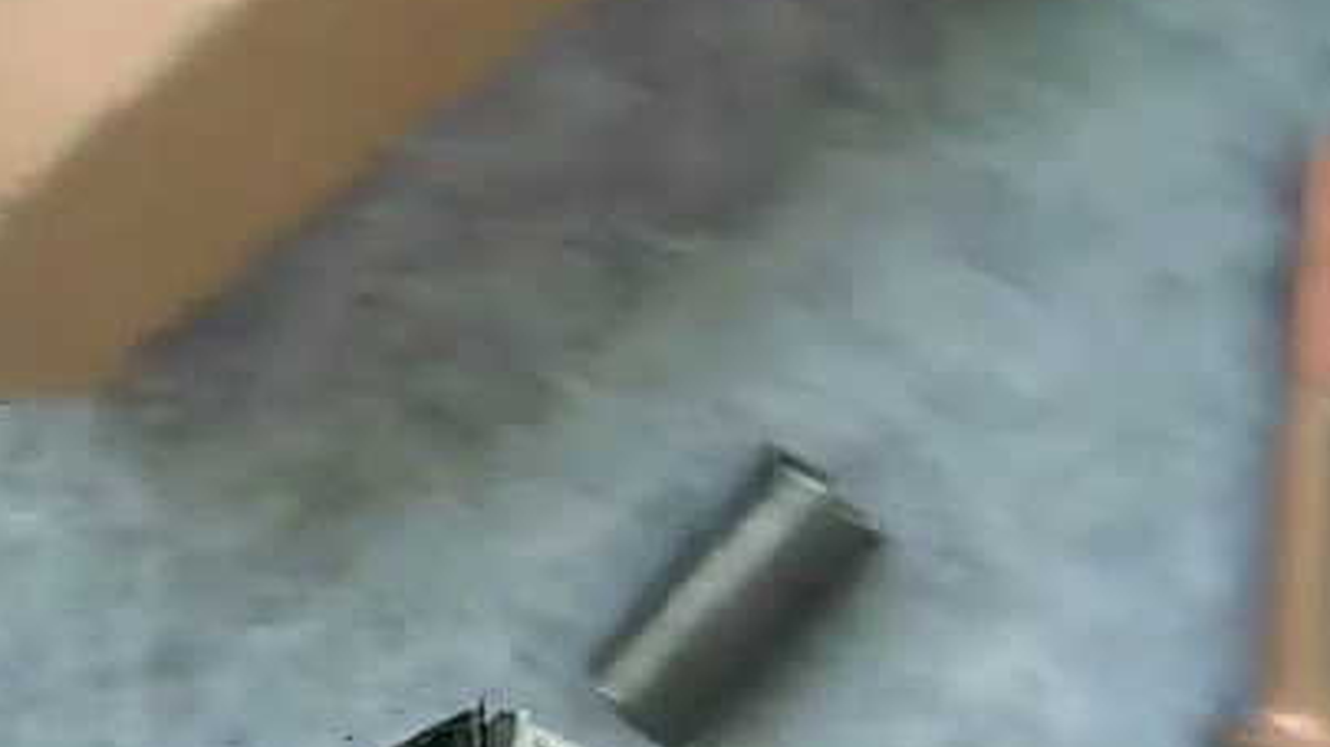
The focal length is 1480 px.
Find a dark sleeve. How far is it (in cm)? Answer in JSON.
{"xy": [735, 597], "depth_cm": 16.4}
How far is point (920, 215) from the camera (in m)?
0.172
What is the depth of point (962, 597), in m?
0.173
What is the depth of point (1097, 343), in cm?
16.9
